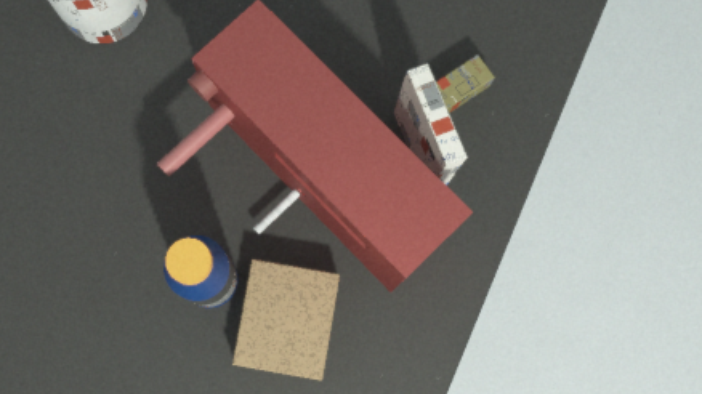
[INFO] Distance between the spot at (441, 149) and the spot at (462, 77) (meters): 0.127 metres
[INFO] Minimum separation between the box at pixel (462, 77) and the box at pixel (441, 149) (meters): 0.010 metres
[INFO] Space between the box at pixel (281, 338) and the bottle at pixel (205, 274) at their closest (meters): 0.010 metres
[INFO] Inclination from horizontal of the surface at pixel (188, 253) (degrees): 0°
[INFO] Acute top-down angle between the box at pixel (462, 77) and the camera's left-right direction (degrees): 35°
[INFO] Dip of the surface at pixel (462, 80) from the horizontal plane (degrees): 0°
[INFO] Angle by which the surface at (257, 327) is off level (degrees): 0°
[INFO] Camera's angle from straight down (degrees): 10°
